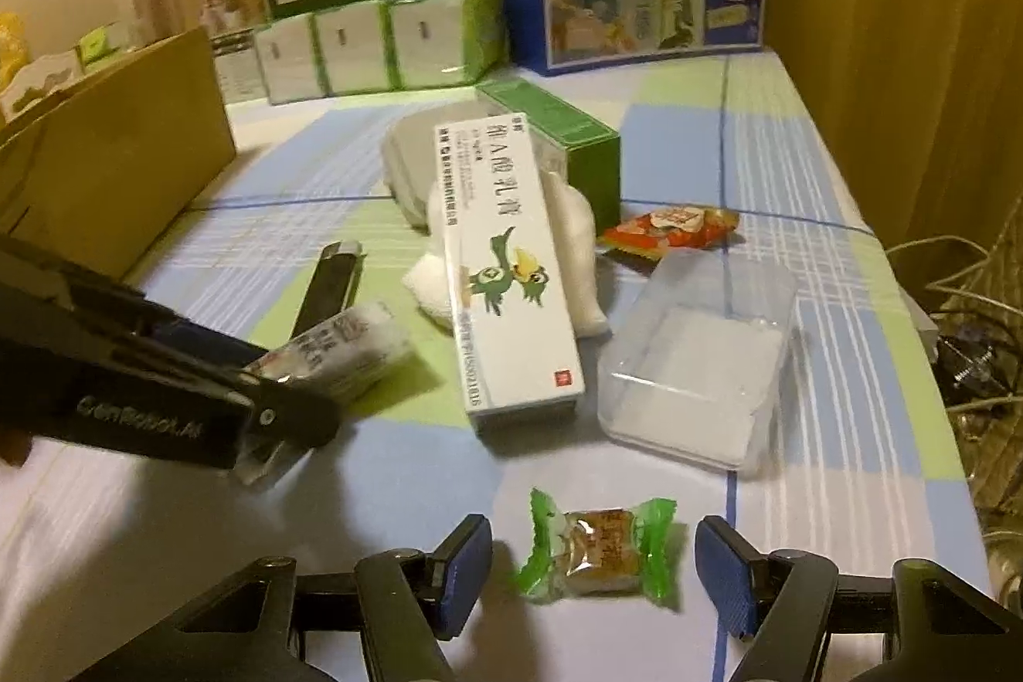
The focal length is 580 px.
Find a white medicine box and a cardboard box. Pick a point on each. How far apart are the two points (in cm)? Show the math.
White medicine box: pixel (509, 273), depth ≈ 19.9 cm
Cardboard box: pixel (115, 164), depth ≈ 26.7 cm
Gap across the image ≈ 31.0 cm
Depth gap = 26.7 - 19.9 = 6.8 cm
Total distance = sqrt(gap across the image^2 + depth gap^2) = sqrt(31.0^2 + 6.8^2) = 31.7 cm
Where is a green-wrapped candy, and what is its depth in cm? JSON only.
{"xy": [598, 554], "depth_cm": 15.8}
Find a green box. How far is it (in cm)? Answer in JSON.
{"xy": [571, 141], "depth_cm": 25.8}
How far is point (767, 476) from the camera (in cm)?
19.1
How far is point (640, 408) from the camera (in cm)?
21.1
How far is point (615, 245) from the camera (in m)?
0.28
